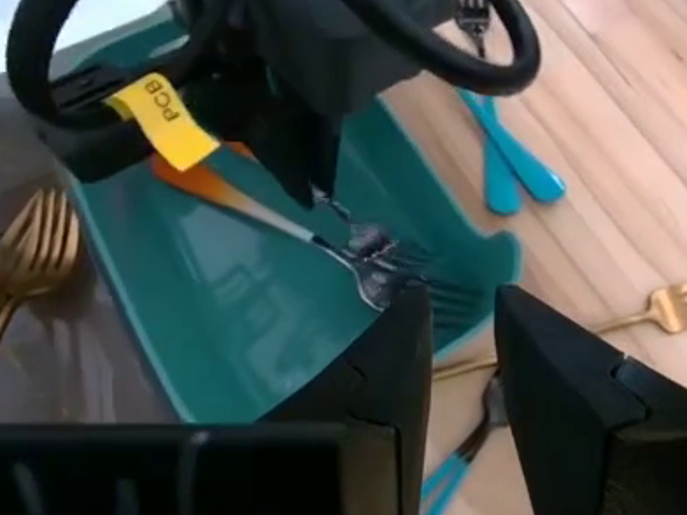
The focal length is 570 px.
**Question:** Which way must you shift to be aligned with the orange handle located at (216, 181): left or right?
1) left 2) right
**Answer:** 1

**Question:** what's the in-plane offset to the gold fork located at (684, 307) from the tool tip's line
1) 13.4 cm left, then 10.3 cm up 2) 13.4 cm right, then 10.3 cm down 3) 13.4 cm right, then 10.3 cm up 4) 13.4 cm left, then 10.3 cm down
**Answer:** 2

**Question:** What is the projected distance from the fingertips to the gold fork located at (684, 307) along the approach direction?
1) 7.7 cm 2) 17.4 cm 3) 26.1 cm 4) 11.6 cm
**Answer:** 2

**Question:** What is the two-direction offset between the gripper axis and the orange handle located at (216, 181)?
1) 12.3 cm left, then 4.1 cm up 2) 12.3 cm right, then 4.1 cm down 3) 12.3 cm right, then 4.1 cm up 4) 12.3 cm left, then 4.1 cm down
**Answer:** 4

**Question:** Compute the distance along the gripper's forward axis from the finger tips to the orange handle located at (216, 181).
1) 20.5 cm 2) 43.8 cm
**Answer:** 1

